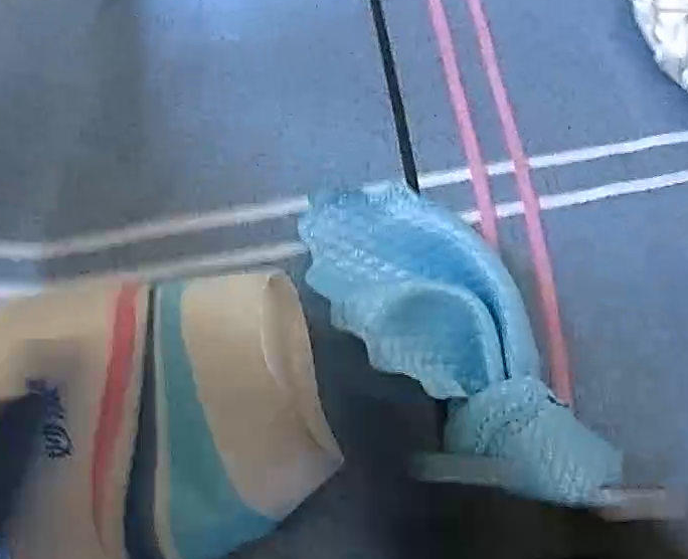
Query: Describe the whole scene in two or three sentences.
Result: A light-blue, textured item with a wavy edge and a gathered, knot-like end rests on a grey surface patterned with pink, white and black lines. To its left is a tan item with red, dark and teal stripes and some dark printed characters. Part of a white textured object shows in the top right corner, and dark, blurry shapes appear along the bottom.
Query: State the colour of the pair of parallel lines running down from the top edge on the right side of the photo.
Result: The two lines are pink.
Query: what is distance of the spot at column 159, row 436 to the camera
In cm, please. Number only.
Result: 11.0
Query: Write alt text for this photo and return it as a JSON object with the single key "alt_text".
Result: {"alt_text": "A light-blue textured item with a wavy edge lies beside a tan item with coloured stripes on a grey surface crossed by pink, white and black lines."}
